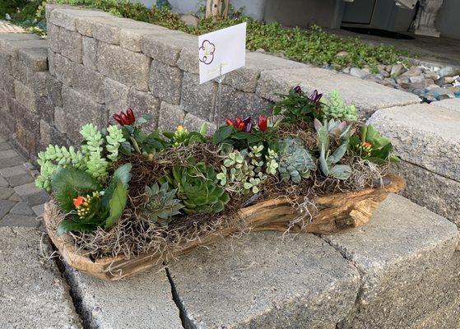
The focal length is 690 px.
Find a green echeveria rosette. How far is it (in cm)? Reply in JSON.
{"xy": [197, 188], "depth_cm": 103.3}
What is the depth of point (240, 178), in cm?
109.1
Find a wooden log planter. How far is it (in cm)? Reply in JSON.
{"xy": [254, 219], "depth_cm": 111.2}
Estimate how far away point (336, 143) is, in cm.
119.4
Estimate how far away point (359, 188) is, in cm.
116.2
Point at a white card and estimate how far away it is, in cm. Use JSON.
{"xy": [221, 52], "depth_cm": 135.9}
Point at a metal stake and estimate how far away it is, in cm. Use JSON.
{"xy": [219, 95], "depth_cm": 134.8}
